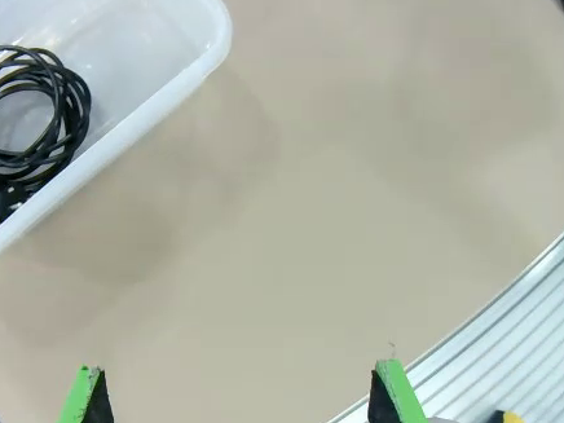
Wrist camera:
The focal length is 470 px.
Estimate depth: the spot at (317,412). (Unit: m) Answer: Roughly 0.455 m.
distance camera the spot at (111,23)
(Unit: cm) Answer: I'd say 44.1 cm.
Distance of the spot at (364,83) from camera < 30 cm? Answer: no
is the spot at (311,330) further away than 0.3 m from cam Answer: yes
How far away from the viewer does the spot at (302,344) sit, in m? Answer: The spot at (302,344) sits about 0.457 m away.
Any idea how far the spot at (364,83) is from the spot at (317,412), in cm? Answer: That's roughly 34.9 cm.
